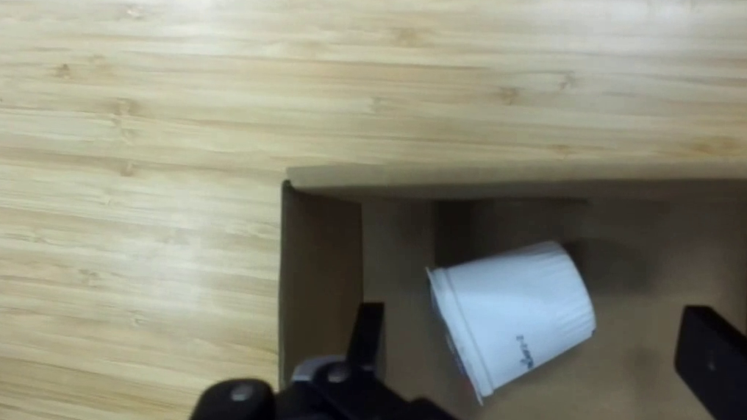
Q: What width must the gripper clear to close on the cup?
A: 0.047 metres
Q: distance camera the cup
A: 0.168 metres
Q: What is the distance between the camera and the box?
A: 0.131 metres
